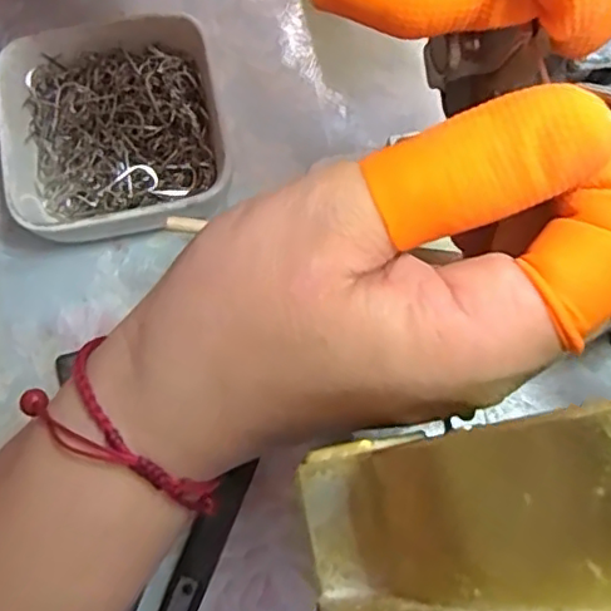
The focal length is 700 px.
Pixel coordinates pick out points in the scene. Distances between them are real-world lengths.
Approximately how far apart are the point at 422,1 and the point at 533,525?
0.277ft

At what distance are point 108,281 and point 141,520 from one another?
0.442 feet

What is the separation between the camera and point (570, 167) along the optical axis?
0.397 feet

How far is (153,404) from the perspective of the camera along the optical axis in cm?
13.9

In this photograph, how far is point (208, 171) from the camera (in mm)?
260

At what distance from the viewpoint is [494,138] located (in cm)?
12.2

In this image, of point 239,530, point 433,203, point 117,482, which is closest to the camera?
point 433,203

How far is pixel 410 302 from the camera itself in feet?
0.41

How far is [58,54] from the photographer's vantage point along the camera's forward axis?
0.858ft

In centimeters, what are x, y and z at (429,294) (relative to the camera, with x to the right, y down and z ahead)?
(2.2, -0.2, 12.6)

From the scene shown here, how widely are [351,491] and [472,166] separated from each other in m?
0.06

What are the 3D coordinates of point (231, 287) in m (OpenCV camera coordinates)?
(-0.014, -0.003, 0.129)

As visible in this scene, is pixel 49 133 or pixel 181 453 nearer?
pixel 181 453

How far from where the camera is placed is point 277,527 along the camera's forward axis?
24.9 cm

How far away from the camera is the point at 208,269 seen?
0.13 m

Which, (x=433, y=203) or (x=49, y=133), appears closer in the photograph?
(x=433, y=203)

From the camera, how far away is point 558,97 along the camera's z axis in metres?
0.12

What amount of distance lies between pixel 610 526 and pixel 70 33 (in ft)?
0.82

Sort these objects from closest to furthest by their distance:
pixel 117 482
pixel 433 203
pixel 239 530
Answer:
pixel 433 203
pixel 117 482
pixel 239 530

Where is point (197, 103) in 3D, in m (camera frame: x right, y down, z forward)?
(-0.041, -0.077, 0.261)

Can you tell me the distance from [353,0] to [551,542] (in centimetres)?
9.2

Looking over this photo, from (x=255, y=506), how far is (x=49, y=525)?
11.5cm

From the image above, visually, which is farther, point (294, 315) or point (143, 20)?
point (143, 20)
